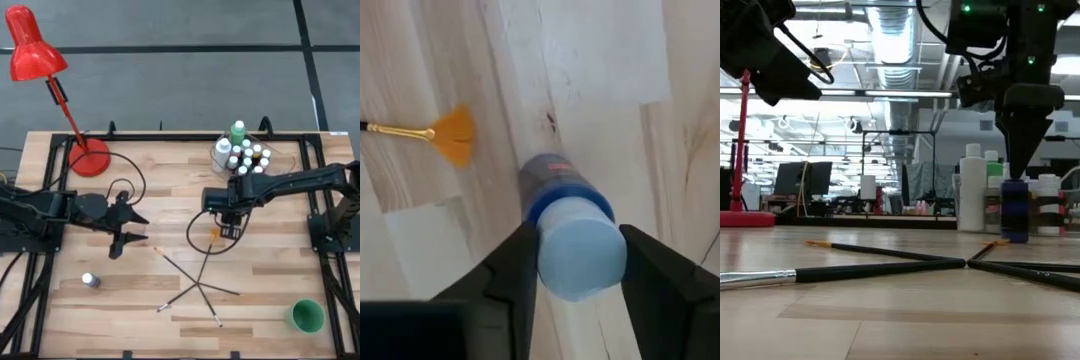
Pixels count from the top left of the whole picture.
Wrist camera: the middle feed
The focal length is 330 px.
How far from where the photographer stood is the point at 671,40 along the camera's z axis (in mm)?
182

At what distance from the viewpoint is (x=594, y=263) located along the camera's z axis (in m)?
0.09

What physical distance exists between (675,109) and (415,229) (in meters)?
0.17

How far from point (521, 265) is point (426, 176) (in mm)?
122

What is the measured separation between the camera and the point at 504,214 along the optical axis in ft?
0.62

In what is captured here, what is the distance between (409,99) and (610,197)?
125mm

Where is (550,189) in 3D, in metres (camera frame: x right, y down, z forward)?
(0.004, 0.004, 0.119)

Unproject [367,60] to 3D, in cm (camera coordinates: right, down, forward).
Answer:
(-8.5, -5.9, 16.3)

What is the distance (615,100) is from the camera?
0.18m

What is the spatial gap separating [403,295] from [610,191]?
0.14 meters

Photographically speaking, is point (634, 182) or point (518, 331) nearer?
point (518, 331)

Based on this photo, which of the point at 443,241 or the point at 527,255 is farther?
the point at 443,241

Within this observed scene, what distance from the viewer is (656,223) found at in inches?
8.13

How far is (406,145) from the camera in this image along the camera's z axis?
17.4cm

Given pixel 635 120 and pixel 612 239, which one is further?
pixel 635 120

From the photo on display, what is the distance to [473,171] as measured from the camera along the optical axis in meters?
0.18

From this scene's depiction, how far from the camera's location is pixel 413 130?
0.562ft
